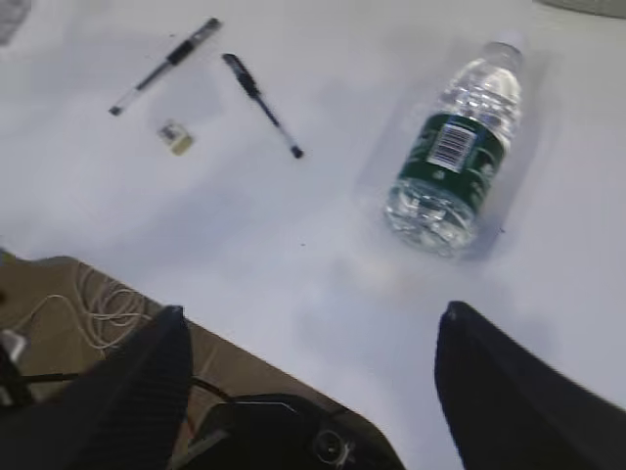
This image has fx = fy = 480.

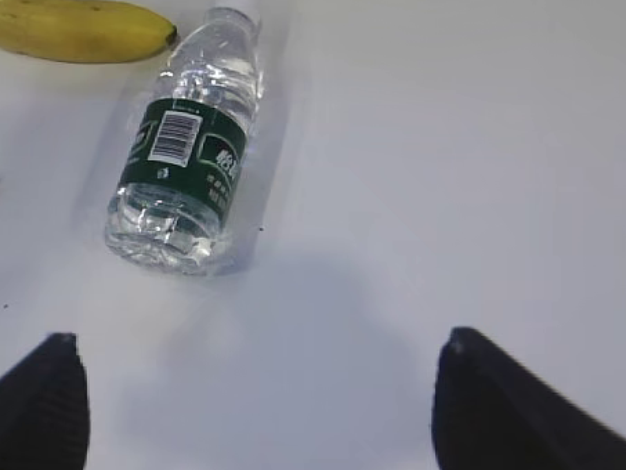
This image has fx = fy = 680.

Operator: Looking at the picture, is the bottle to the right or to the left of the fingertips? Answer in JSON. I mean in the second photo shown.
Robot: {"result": "left"}
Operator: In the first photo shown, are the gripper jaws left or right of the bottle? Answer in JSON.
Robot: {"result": "left"}
